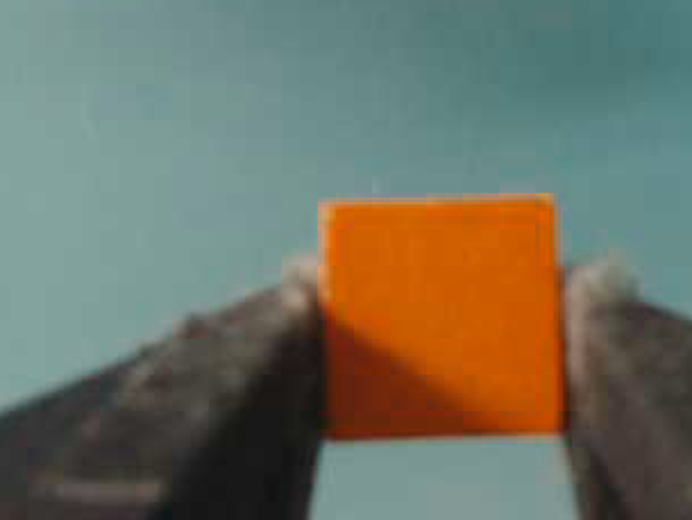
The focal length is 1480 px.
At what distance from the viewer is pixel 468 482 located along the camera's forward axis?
314mm

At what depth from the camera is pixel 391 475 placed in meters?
0.316

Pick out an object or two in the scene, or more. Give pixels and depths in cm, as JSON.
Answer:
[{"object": "block", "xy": [443, 316], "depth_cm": 14.6}]

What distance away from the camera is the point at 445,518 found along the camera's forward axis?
0.314 m

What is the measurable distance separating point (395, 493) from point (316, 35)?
0.101 metres

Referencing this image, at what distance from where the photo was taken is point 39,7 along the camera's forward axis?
0.337 m

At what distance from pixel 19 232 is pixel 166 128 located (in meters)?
0.040

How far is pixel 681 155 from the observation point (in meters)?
0.309

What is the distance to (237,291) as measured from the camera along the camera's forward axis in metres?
0.324

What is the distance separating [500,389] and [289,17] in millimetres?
195

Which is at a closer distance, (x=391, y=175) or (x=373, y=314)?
(x=373, y=314)

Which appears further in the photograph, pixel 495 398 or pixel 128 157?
pixel 128 157

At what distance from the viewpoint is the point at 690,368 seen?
0.369 feet

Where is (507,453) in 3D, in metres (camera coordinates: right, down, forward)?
(0.034, 0.041, 0.312)

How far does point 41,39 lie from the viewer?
1.103 ft

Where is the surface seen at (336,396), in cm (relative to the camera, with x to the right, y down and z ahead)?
(-0.1, 1.3, 14.7)

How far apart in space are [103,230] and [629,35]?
123 millimetres
